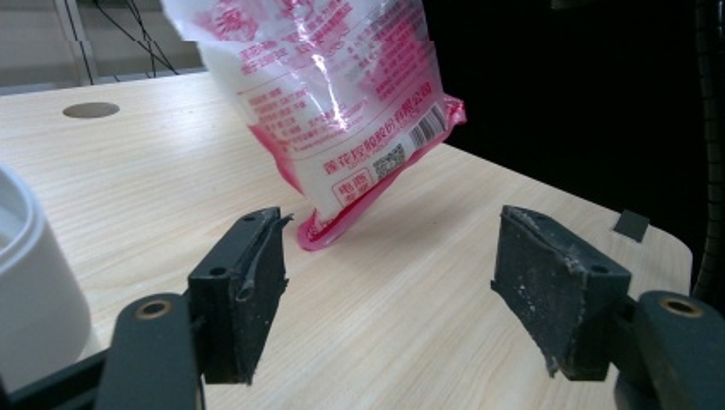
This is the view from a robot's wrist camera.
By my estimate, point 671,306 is 0.064 m from the camera.
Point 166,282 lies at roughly 0.204 m from the camera.
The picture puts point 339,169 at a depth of 0.218 m.
